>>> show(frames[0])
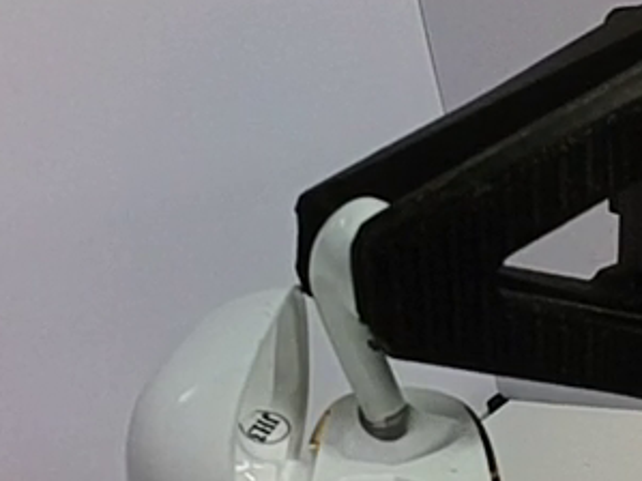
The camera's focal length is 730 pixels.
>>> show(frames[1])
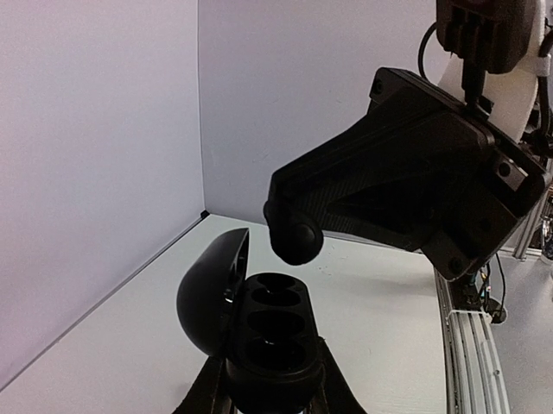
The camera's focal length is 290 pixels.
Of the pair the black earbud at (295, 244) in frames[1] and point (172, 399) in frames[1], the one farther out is point (172, 399) in frames[1].
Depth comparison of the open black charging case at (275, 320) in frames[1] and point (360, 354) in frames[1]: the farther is point (360, 354) in frames[1].
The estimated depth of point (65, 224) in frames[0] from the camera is 0.605 m.
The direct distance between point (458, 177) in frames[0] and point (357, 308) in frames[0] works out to 0.020 m.
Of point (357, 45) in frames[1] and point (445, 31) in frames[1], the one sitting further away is point (357, 45) in frames[1].
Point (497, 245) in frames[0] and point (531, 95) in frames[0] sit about 0.033 m from each other.
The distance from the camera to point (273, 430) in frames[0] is 0.090 m.
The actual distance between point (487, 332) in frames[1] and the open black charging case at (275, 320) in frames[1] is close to 0.625 m.
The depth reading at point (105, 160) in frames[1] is 0.567 m.
